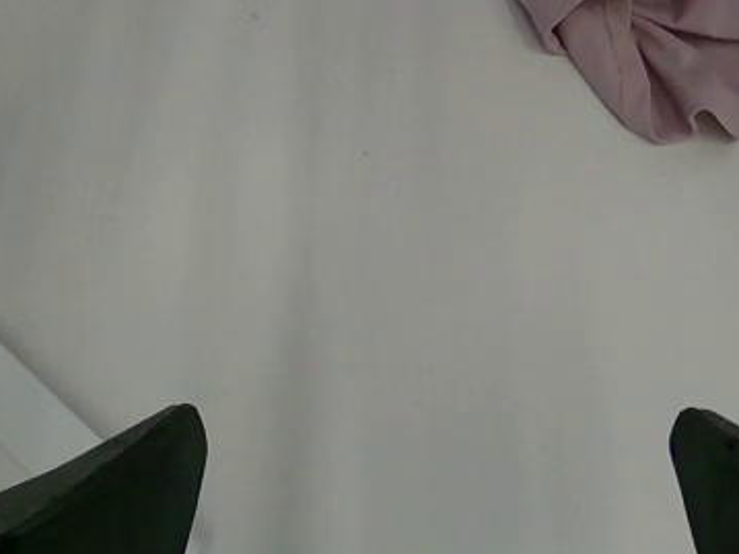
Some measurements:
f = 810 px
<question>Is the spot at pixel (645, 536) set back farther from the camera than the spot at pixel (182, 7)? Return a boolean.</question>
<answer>false</answer>
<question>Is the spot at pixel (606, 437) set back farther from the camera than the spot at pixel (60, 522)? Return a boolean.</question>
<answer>true</answer>
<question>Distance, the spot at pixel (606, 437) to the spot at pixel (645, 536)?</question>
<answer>~5.3 centimeters</answer>
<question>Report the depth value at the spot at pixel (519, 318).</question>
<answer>~42.6 centimeters</answer>
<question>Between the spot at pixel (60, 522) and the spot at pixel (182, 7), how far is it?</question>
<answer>~43.0 centimeters</answer>
